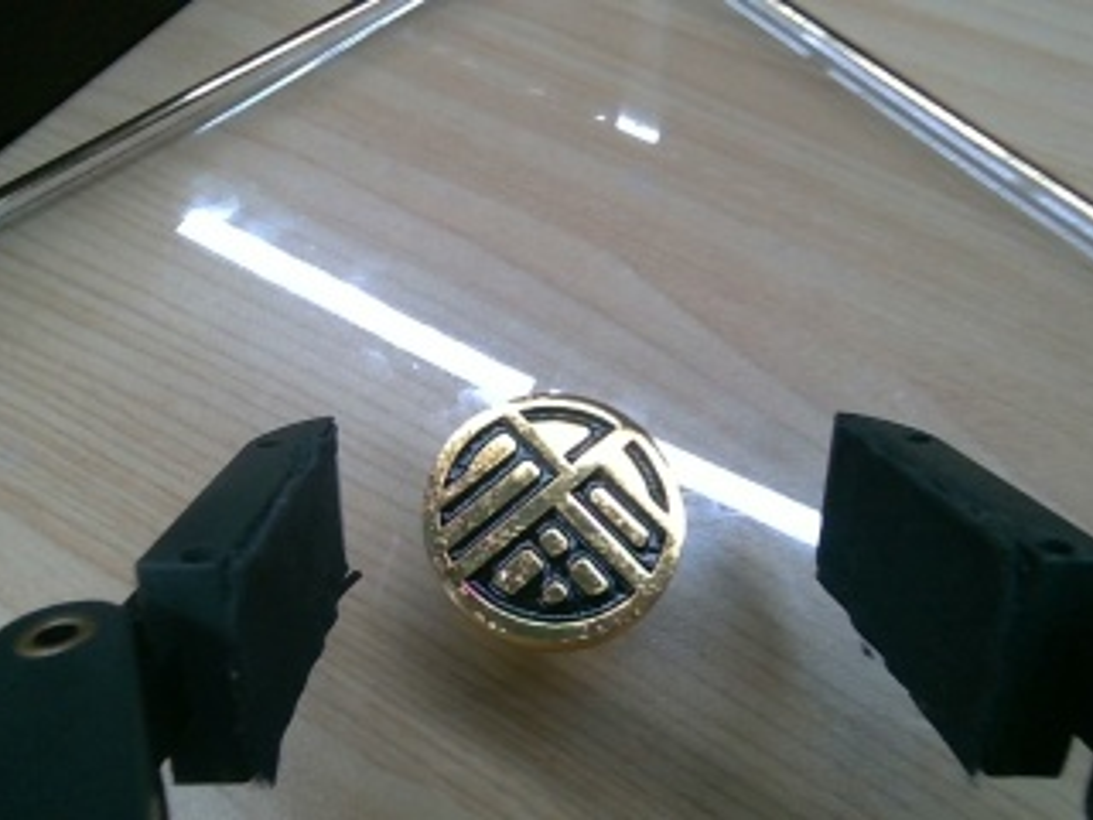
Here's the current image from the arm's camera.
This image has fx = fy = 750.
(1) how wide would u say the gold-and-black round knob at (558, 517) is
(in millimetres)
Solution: Probably around 34mm.
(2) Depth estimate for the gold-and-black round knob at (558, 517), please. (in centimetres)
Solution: It's 10.1cm away.
